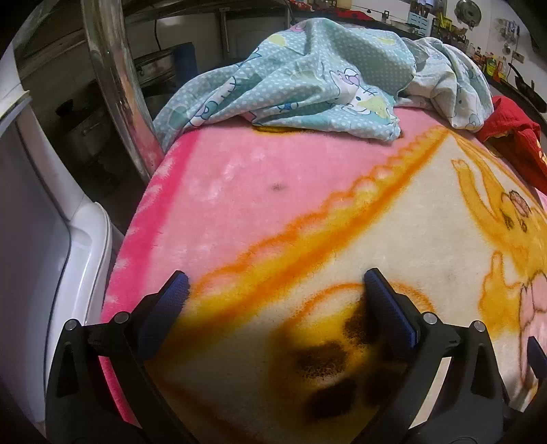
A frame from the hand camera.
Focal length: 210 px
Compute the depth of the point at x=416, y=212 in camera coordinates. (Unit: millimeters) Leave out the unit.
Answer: 106
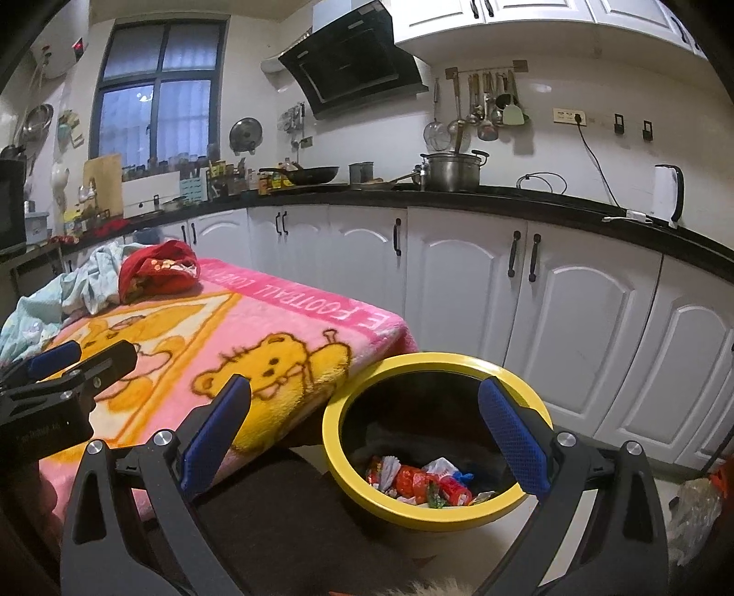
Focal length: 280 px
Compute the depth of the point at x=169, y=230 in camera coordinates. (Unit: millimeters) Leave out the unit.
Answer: 1298
